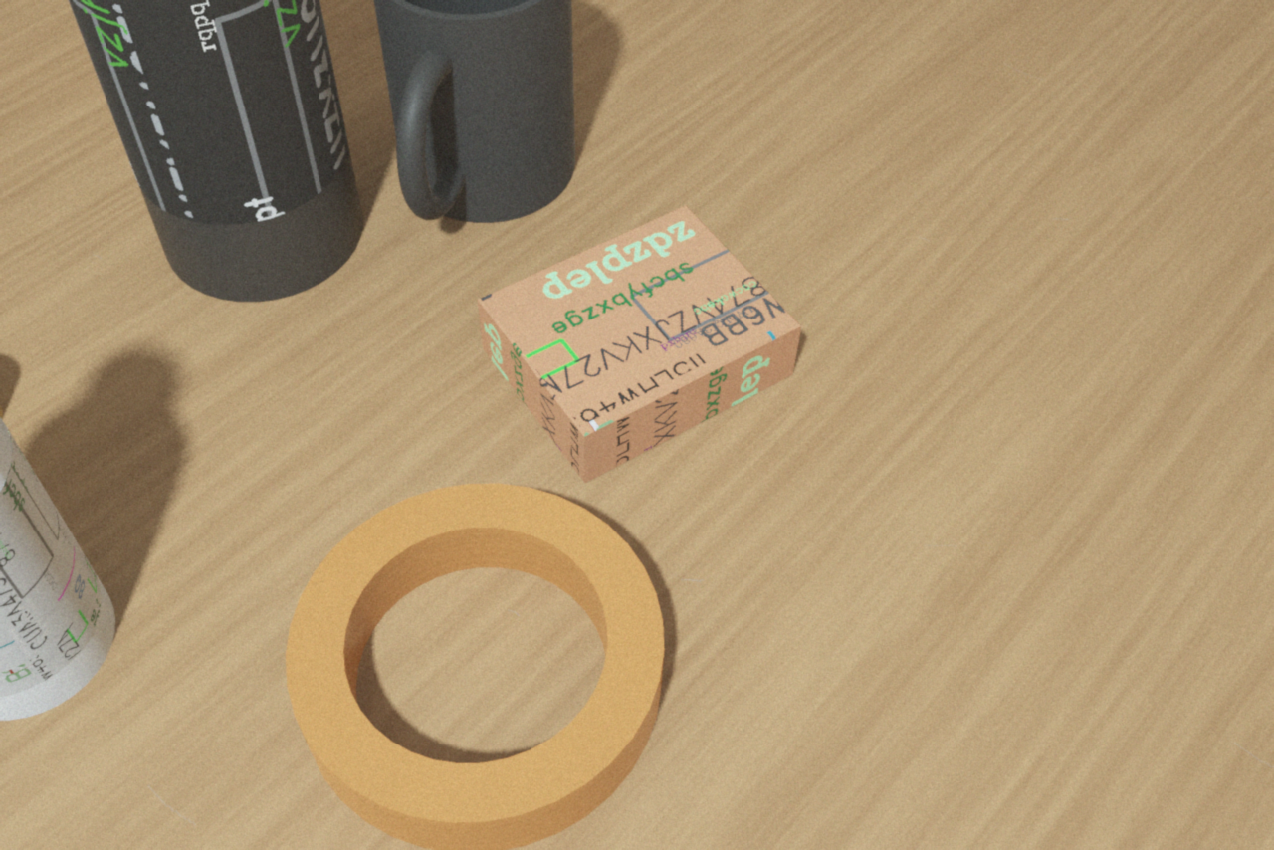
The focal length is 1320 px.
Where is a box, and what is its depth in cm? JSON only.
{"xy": [637, 340], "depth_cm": 44.5}
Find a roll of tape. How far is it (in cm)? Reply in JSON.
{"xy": [424, 554], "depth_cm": 40.7}
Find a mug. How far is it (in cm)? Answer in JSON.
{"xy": [480, 105], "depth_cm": 47.0}
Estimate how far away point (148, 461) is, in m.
0.45
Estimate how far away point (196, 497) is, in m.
0.44
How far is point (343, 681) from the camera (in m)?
0.37
